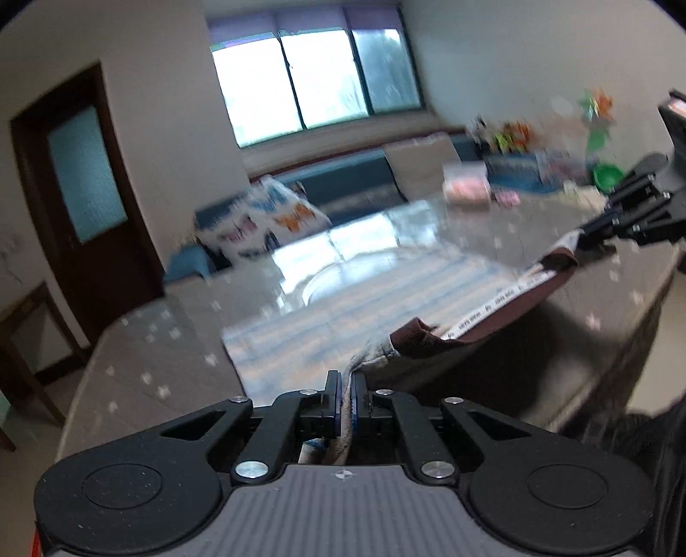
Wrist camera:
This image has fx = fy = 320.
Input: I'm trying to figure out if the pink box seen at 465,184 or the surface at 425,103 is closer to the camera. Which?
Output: The pink box seen at 465,184
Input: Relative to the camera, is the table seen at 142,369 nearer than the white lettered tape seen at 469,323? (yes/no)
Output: No
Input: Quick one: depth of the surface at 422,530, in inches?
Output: 1.8 inches
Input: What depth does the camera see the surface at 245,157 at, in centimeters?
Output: 233.8 centimeters
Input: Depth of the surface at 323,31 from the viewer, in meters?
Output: 2.217 meters
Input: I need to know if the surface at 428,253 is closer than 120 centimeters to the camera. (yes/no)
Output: Yes
